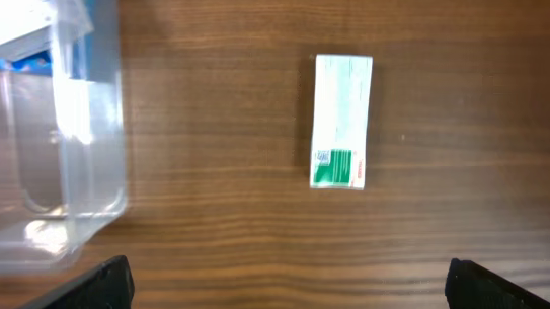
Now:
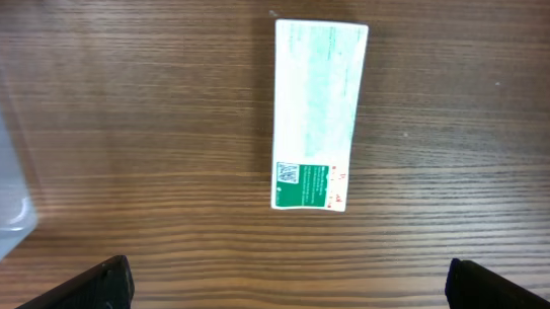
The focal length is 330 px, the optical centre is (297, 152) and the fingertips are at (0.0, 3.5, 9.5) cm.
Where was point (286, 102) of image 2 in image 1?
[322, 105]
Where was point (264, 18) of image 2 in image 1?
[305, 60]
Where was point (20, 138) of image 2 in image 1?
[130, 141]
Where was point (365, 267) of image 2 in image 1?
[381, 253]
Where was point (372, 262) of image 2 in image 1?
[386, 248]
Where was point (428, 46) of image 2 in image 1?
[412, 76]
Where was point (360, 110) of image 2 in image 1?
[370, 120]
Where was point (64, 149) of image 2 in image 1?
[159, 149]
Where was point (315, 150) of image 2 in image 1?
[342, 138]
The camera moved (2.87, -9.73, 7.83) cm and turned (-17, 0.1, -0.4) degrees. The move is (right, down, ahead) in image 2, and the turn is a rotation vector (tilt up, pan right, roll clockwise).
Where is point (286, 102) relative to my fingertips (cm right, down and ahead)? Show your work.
Match in image 1: (322, 105)
Lens distortion: small
Without the rotation = (322, 105) rotated by (17, -0.1, 0.4) degrees = (324, -2)
Shift in y = -2 - 102 = -104 px
Pixels from centre = -2 - 152 = -154 px
Depth = (focal length · move down - pixels from centre · move ahead) / shift = (330 · (-9.73) - (-154) · 7.83) / (-104) = (-3210.9 - (-1205.82)) / (-104) = -2005.08 / (-104) = 19.3 cm
Right of the camera = (x - centre x) · depth / focal length = (286 - 297) · 19.3 / 330 = -0.6 cm
Down from the camera = (y - centre y) · depth / focal length = (102 - 152) · 19.3 / 330 = -2.9 cm
Offset = (right, down, depth) - fingertips = (-0.6, -2.9, 19.3) - (0.0, 3.5, 9.5) = (-0.6, -6.4, 9.8) cm
Between the fingers? no
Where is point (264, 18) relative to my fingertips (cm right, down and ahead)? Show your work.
Match in image 1: (305, 60)
Lens distortion: small
Without the rotation = (305, 60) rotated by (17, -0.1, 0.4) degrees = (307, -59)
Shift in y = -59 - 18 = -77 px
Pixels from centre = -59 - 152 = -211 px
Depth = (focal length · move down - pixels from centre · move ahead) / shift = (330 · (-9.73) - (-211) · 7.83) / (-77) = (-3210.9 - (-1652.13)) / (-77) = -1558.77 / (-77) = 20.2 cm
Right of the camera = (x - centre x) · depth / focal length = (264 - 297) · 20.2 / 330 = -2.0 cm
Down from the camera = (y - centre y) · depth / focal length = (18 - 152) · 20.2 / 330 = -8.2 cm
Offset = (right, down, depth) - fingertips = (-2.0, -8.2, 20.2) - (0.0, 3.5, 9.5) = (-2.0, -11.7, 10.7) cm
Between the fingers? no
